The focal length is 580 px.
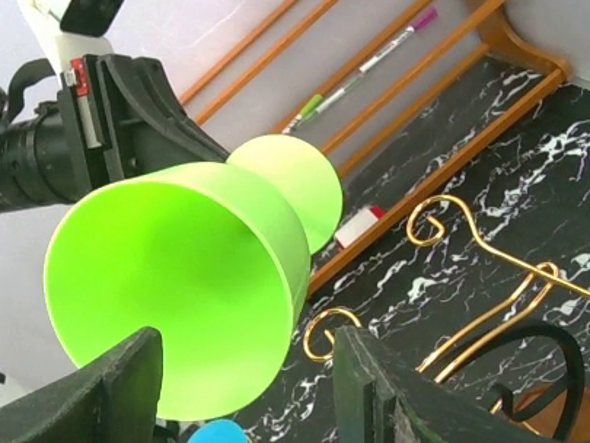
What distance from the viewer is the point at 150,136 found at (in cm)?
33.0

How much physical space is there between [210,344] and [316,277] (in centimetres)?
62.8

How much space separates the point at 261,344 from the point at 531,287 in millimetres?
543

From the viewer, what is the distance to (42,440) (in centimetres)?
7.1

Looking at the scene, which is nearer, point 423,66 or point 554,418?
point 554,418

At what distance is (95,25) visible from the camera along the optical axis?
0.34 metres

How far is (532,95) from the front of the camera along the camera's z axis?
2.687 ft

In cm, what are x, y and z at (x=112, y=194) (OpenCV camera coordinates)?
(-5.9, -0.9, 18.7)

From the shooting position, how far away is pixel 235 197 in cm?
17.3

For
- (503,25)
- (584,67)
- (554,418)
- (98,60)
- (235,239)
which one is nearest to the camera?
(235,239)

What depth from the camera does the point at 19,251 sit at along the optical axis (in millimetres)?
831

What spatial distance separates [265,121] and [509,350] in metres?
0.48

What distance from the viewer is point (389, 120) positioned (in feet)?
3.09

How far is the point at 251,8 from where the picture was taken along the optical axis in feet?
2.63

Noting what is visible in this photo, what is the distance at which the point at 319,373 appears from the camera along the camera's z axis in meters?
0.77

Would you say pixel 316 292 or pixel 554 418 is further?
pixel 316 292

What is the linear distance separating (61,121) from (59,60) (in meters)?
0.04

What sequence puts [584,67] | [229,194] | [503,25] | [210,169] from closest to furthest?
[229,194] < [210,169] < [584,67] < [503,25]

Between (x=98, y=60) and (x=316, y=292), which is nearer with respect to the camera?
(x=98, y=60)

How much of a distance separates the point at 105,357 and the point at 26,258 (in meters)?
0.81

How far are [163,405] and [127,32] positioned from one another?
0.67m

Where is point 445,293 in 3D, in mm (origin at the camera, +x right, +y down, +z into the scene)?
(190, 92, 726)

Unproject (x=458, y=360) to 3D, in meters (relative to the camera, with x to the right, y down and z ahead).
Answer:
(0.102, 0.087, 0.354)
